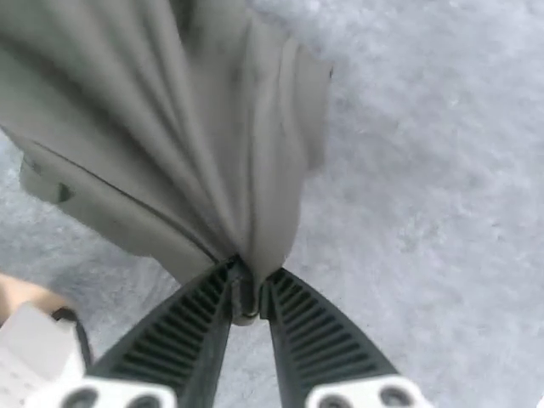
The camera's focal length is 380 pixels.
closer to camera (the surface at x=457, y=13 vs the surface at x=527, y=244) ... The surface at x=457, y=13
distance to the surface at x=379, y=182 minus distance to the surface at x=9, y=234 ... 2.2 inches
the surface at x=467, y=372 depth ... 14.0 inches
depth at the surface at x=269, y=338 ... 11.5 inches
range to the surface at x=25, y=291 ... 9.5 inches
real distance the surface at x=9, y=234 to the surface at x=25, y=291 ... 1.5 inches
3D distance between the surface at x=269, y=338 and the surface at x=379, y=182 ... 5.7 inches
